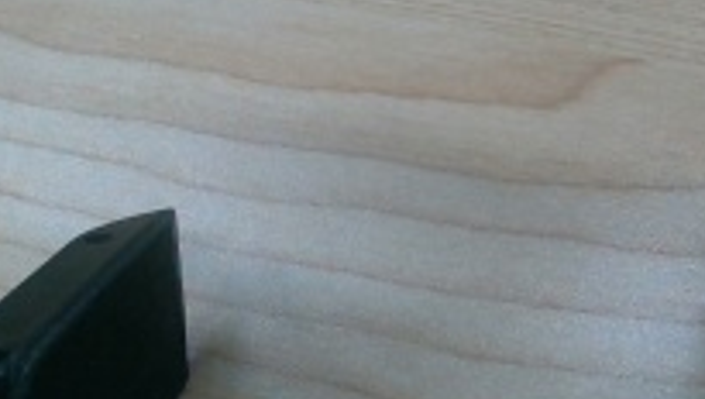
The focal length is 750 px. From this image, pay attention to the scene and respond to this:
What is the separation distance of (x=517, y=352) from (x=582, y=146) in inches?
1.38

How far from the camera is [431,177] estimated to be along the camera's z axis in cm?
11.3

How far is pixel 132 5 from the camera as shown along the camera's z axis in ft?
0.440

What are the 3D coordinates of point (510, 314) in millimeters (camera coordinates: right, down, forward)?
(22, 16, 102)

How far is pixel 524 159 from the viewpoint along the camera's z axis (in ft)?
0.372

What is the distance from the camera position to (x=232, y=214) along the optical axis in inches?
4.44

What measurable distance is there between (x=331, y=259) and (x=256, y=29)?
0.148ft

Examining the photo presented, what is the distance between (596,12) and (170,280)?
0.085 m

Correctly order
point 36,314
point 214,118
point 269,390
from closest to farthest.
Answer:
point 36,314, point 269,390, point 214,118

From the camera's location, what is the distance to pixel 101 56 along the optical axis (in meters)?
0.129

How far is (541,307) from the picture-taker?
0.102 meters

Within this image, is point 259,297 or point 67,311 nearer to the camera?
point 67,311

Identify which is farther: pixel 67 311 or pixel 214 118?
pixel 214 118

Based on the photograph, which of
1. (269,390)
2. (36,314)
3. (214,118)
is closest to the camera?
(36,314)

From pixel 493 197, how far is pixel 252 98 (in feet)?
0.138

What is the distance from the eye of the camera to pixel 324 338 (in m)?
0.102

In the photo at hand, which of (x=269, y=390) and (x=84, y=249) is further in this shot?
(x=269, y=390)

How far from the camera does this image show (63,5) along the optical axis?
13.5 centimetres

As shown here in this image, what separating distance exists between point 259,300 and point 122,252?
0.032 meters

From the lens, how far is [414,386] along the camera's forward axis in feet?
0.322

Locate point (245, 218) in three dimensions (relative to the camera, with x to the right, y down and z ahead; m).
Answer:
(-0.016, 0.003, 0.112)

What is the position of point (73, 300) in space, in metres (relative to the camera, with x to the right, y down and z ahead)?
(-0.025, 0.009, 0.068)
